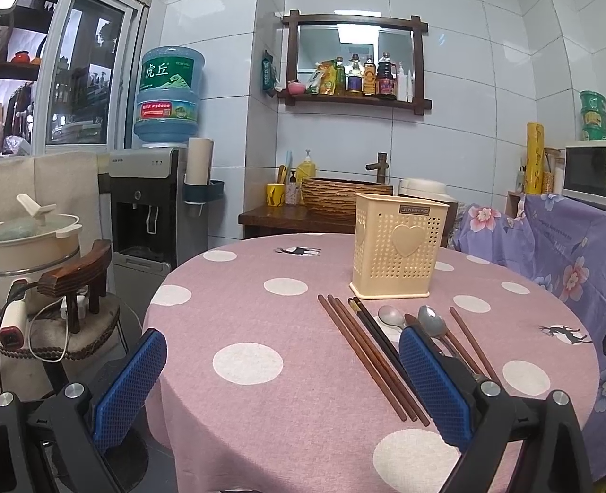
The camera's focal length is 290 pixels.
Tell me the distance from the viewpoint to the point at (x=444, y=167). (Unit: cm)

131.1 cm

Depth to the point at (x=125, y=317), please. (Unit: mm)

1049 mm

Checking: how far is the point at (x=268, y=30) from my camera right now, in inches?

42.6 in

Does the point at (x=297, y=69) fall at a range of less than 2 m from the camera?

yes

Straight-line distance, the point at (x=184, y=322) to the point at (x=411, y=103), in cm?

134.5 cm

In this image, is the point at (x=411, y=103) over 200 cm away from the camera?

no

